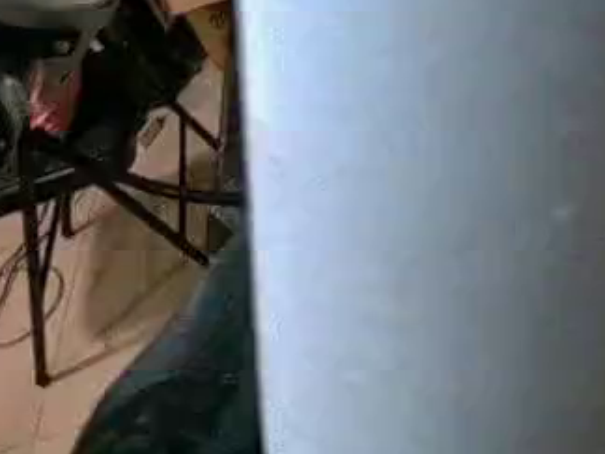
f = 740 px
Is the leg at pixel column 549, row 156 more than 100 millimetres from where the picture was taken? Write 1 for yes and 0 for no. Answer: 0
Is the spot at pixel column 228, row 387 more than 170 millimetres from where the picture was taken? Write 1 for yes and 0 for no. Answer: 0
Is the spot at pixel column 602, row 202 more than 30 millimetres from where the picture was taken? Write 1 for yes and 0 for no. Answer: 1
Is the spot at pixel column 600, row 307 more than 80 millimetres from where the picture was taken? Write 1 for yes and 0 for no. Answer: 0
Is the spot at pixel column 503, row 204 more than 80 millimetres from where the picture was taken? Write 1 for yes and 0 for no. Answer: 0
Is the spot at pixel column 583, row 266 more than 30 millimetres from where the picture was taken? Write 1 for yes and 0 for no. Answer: 1
